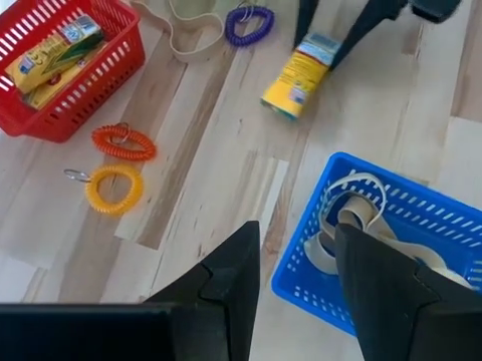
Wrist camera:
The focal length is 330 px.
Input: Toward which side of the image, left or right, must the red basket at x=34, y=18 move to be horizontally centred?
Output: right
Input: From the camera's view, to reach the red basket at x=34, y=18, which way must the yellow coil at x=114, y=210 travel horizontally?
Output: left
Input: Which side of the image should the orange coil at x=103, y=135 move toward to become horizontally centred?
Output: right
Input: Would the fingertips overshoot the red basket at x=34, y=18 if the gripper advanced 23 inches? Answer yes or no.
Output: yes
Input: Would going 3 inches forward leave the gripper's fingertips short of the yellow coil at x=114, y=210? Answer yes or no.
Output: yes
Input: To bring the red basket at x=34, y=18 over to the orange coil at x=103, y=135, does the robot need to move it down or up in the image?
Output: down
